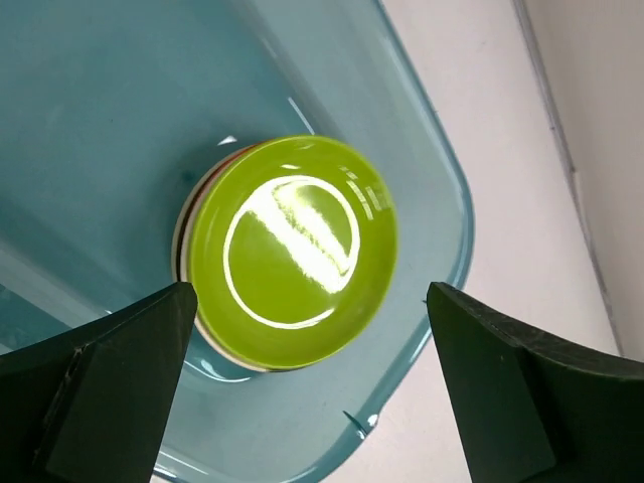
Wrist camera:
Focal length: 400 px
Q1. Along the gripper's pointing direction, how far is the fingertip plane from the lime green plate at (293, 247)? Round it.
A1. 8 cm

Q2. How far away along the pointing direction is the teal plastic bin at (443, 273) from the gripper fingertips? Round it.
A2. 15 cm

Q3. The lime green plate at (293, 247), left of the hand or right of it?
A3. Left

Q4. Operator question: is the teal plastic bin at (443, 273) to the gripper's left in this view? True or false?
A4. False

